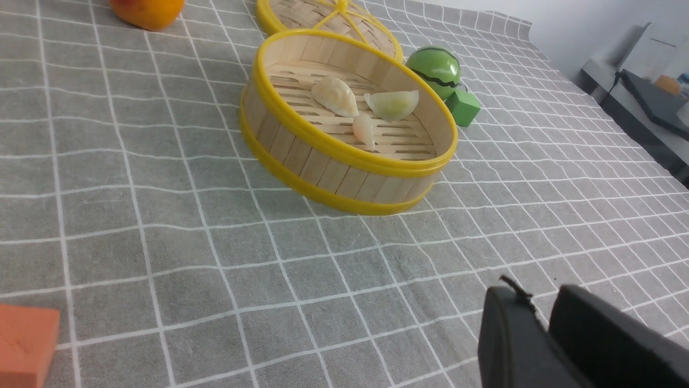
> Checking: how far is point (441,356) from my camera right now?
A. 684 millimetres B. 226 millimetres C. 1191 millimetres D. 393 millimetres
D
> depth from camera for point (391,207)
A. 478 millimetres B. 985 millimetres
A
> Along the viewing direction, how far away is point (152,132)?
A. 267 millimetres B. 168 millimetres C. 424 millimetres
C
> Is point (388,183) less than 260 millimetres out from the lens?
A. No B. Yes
A
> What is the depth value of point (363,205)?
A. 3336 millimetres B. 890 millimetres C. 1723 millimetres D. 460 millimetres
D
